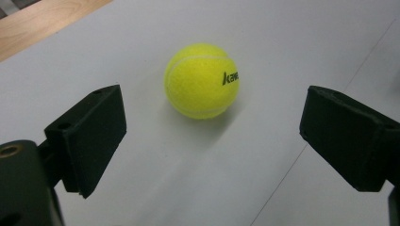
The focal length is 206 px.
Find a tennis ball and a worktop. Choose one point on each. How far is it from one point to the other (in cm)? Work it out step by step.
Tennis ball: at (202, 80), depth ≈ 15.3 cm
Worktop: at (282, 57), depth ≈ 24.7 cm
Gap across the image ≈ 10.7 cm
Depth gap = 24.7 − 15.3 = 9.4 cm
Straight-line distance = √(gap across the image² + depth gap²) = √(10.7² + 9.4²) = 14.2 cm
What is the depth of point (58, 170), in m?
0.066
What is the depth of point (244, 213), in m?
0.169
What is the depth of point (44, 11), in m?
0.295
